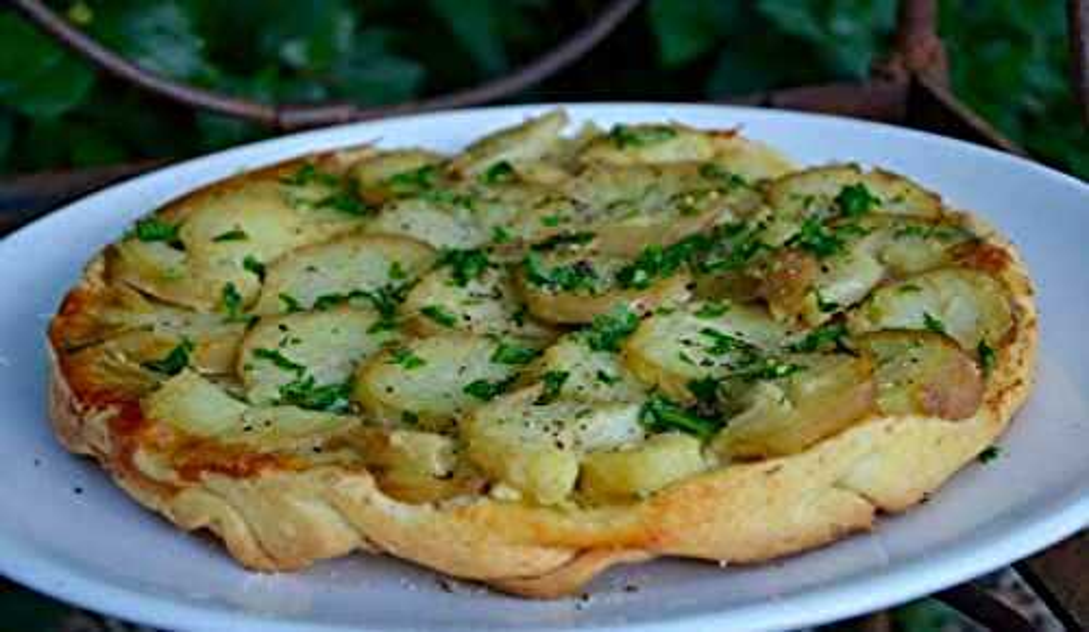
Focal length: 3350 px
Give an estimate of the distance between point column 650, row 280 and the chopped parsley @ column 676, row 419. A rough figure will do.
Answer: 0.09 m
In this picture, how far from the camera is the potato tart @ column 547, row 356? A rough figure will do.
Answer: 0.84 m
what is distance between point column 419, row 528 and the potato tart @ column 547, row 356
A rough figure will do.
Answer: 0.07 m
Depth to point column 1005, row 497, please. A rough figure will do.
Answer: 0.82 m
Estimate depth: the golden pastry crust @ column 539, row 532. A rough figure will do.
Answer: 0.78 m
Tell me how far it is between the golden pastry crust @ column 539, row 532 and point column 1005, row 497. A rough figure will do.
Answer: 0.12 m
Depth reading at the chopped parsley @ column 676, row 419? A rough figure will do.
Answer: 0.80 m
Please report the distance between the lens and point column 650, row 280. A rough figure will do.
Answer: 0.88 m
